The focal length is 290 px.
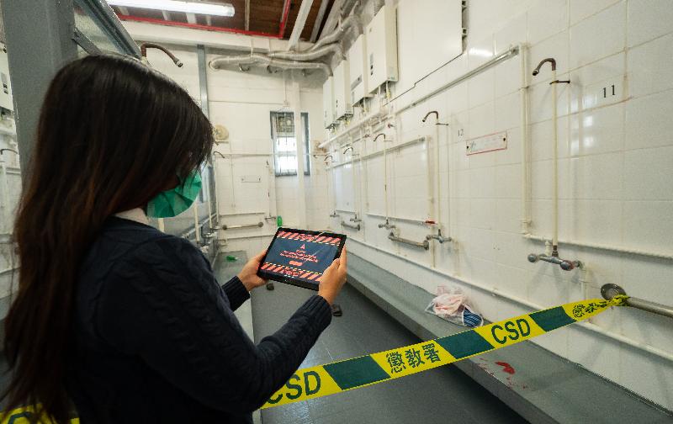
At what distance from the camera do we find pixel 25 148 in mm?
900

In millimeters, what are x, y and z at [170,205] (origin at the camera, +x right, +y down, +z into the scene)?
(-412, -16, 730)

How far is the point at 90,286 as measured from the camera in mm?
439

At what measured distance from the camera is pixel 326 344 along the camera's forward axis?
2.57 meters

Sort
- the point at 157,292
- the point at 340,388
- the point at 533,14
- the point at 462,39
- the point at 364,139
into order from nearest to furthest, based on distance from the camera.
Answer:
the point at 157,292
the point at 340,388
the point at 533,14
the point at 462,39
the point at 364,139

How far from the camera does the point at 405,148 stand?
3096mm

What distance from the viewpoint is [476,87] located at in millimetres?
2154

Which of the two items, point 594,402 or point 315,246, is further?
point 594,402

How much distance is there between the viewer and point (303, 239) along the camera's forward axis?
1.19 m

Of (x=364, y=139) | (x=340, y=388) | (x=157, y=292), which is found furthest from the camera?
(x=364, y=139)

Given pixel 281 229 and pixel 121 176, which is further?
pixel 281 229

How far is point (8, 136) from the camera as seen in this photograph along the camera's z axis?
1549 millimetres

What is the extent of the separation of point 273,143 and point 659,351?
5218 millimetres

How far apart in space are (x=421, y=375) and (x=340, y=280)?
5.33ft

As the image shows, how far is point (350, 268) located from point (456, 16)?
2.91m

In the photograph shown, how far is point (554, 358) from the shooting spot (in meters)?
1.74

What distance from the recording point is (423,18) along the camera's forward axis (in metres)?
2.60

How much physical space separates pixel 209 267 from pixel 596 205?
1.85m

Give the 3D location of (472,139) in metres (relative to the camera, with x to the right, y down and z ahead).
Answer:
(1.03, -0.55, 2.23)

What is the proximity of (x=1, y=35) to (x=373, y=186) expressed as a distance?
10.7ft

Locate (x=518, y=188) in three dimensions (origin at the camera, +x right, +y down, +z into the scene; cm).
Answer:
(117, -15, 190)

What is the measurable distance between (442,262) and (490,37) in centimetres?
178

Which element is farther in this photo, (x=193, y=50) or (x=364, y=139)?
(x=193, y=50)
